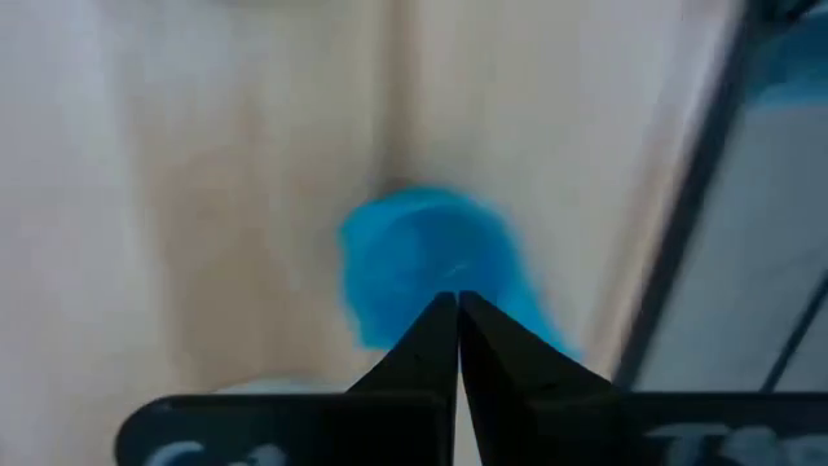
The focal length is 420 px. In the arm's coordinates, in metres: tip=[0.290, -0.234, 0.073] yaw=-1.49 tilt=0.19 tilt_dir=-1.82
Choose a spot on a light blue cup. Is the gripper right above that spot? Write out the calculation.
Light blue cup: pixel (427, 245)
Where the gripper would land: (417, 227)
Gap right in the picture ≈ 0.004 m
Gap up in the picture ≈ -0.009 m
Picture right, in the arm's axes = (cos(yaw), sin(yaw)) = (cos(-1.49), sin(-1.49)) = (0.081, -0.997)
Picture up, in the arm's axes = (-sin(yaw), cos(yaw)) = (0.997, 0.081)
Move = gap right · picture right + gap up · picture up = 0.004 · (0.081, -0.997) + (-0.009) · (0.997, 0.081) = (-0.009, -0.005) m
New position = tip + move = (0.290, -0.234) + (-0.009, -0.005) = (0.281, -0.239) m
Length of the move = √((-0.009)² + (-0.005)²) = 0.010 m
Lined up (within 0.02 m)? 0.010 < 0.02, so yes
